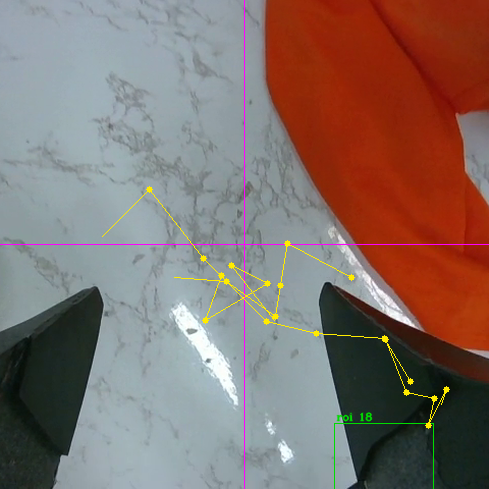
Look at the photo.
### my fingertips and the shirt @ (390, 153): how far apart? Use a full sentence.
From the end effector fingertips to the shirt @ (390, 153) it is 28.9 cm.

